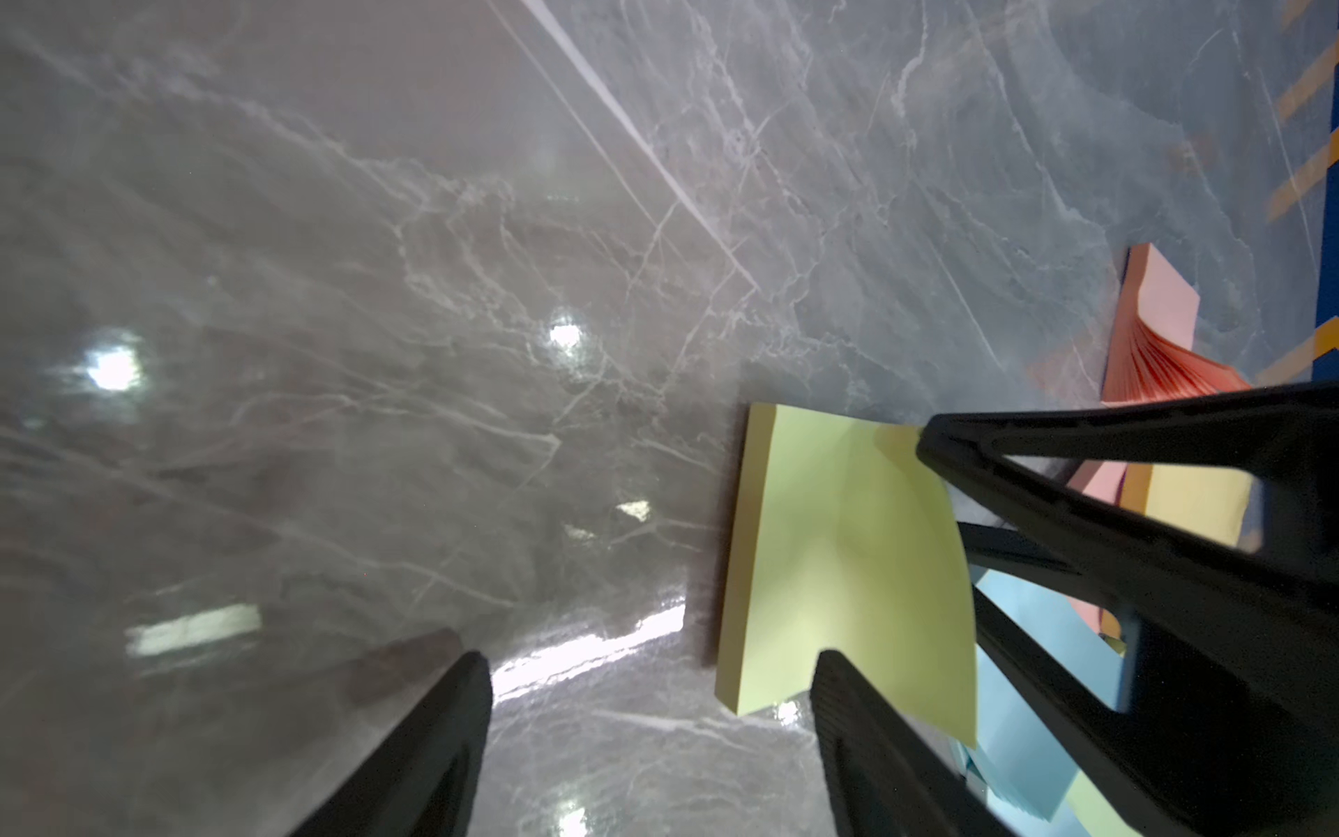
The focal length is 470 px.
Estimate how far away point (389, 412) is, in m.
0.094
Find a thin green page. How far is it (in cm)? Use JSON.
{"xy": [848, 562], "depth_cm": 13.7}
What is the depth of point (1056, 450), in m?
0.110
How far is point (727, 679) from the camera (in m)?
0.125
